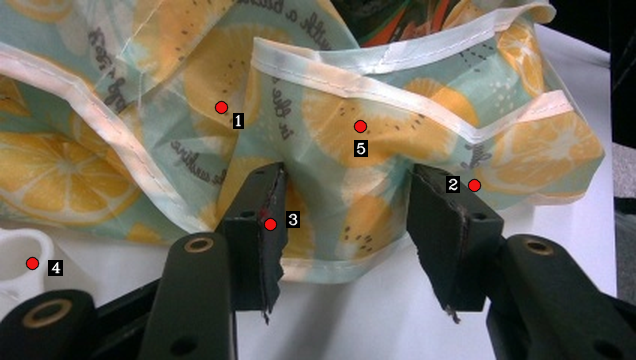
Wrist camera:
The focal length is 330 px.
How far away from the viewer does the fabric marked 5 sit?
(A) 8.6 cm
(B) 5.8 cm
(A)
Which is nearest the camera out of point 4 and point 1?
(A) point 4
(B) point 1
(A)
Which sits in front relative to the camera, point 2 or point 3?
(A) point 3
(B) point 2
(A)
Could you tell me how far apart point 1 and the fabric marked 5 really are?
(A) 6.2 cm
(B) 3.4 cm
(A)
